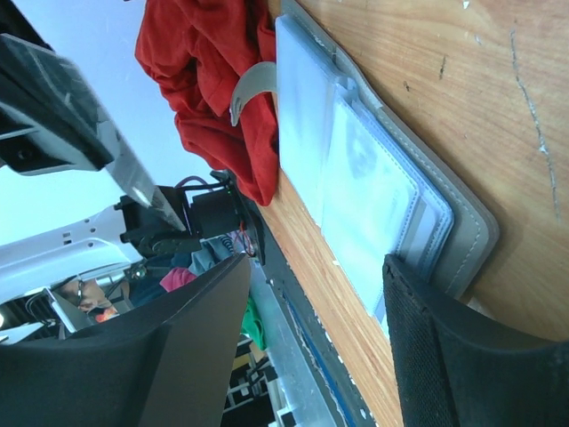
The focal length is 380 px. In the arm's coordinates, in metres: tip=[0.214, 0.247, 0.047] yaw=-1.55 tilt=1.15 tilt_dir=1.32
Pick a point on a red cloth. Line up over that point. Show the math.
Red cloth: at (178, 52)
Where the gripper would land: (370, 243)
Error right in the image ≈ -0.251 m
Error up in the image ≈ 0.027 m
Image right, in the arm's axes = (cos(yaw), sin(yaw)) = (cos(-1.55), sin(-1.55)) = (0.021, -1.000)
Image up, in the arm's axes = (-sin(yaw), cos(yaw)) = (1.000, 0.021)
Move = error right × image right + error up × image up = -0.251 × (0.021, -1.000) + 0.027 × (1.000, 0.021) = (0.022, 0.252) m
Goal = tip + move = (0.214, 0.247) + (0.022, 0.252) = (0.236, 0.499) m
Length of the move = √(0.022² + 0.252²) = 0.253 m
Already lined up (within 0.02 m)? 0.253 ≥ 0.02, so no
